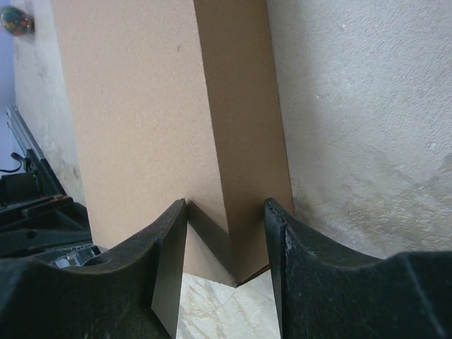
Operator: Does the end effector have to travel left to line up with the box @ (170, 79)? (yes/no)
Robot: yes
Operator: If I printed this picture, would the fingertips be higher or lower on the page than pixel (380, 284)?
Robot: The fingertips are higher in the picture.
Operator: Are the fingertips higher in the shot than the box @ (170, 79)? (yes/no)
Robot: No.
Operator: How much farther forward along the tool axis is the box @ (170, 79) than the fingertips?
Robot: Something like 4.6 centimetres.
